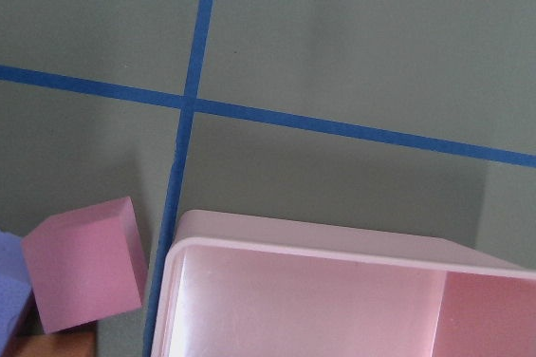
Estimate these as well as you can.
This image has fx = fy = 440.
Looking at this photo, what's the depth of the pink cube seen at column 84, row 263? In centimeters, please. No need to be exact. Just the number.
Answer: 26
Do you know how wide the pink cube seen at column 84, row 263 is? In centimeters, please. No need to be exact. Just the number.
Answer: 7
